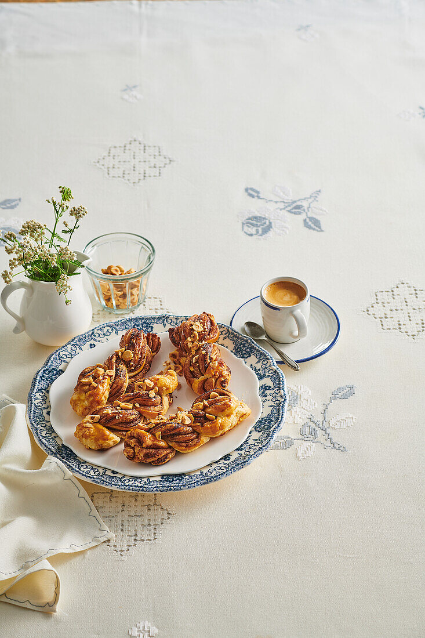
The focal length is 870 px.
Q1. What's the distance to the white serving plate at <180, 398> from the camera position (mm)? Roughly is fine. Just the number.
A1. 1008

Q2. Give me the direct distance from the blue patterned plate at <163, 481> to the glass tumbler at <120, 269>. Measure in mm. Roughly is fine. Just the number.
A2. 339

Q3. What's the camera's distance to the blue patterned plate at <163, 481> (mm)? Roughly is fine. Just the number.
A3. 908

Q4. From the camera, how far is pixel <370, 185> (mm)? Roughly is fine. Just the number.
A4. 1349

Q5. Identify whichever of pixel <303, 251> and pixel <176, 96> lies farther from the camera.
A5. pixel <176, 96>

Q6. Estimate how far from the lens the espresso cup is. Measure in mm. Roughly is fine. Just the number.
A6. 1047

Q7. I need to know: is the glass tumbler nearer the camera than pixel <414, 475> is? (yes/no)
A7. No

